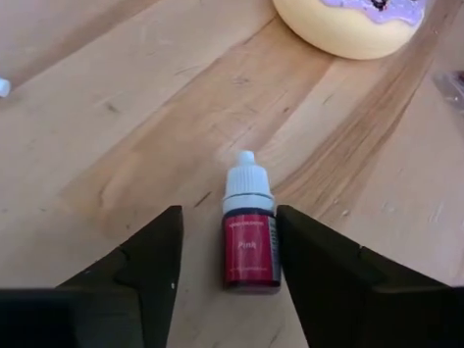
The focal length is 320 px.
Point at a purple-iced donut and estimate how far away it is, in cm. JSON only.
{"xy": [352, 19], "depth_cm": 14.7}
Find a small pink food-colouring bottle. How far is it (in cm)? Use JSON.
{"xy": [250, 243], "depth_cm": 9.9}
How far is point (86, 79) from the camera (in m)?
0.128
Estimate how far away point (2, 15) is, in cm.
13.3
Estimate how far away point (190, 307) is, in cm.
10.0
